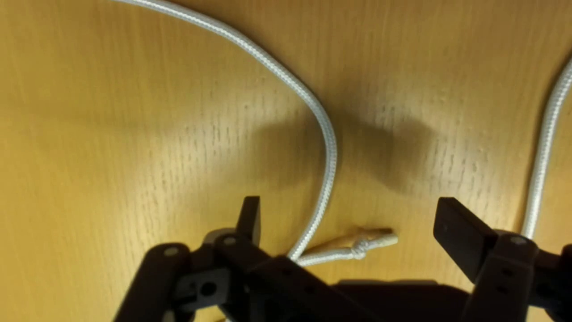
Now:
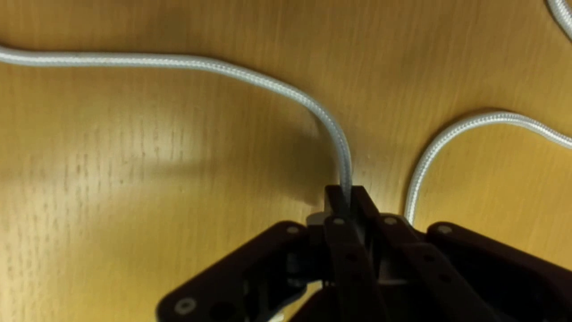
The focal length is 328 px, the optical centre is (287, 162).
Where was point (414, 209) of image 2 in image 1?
[554, 130]
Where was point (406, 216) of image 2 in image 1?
[543, 139]
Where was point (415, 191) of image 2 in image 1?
[556, 109]
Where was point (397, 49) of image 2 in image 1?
out of view
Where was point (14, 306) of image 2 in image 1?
[167, 214]
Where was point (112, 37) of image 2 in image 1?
out of view
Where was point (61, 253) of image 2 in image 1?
[200, 171]
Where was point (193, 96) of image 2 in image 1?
[308, 16]
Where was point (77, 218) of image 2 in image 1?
[211, 140]
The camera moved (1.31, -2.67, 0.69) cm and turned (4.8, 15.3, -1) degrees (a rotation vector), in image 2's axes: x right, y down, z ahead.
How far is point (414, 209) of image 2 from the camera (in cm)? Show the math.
Match in image 1: (554, 130)
Lens distortion: small
Corrected for the turn = (554, 130) rotated by (-4.8, -15.3, 1) degrees = (432, 164)
Parallax in y = 164 - 209 = -45 px
Pixels from centre = 164 - 162 = 2 px
Depth = (focal length * move down - pixels from centre * move ahead) / parallax = (328 * (-2.67) - 2 * 0.69) / (-45) = (-875.76 - 1.38) / (-45) = -877.14 / (-45) = 19.5 cm
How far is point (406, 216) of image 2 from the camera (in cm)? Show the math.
Match in image 1: (543, 139)
Lens distortion: small
Corrected for the turn = (543, 139) rotated by (-4.8, -15.3, 1) degrees = (424, 171)
Parallax in y = 171 - 216 = -45 px
Pixels from centre = 171 - 162 = 9 px
Depth = (focal length * move down - pixels from centre * move ahead) / parallax = (328 * (-2.67) - 9 * 0.69) / (-45) = (-875.76 - 6.21) / (-45) = -881.97 / (-45) = 19.6 cm
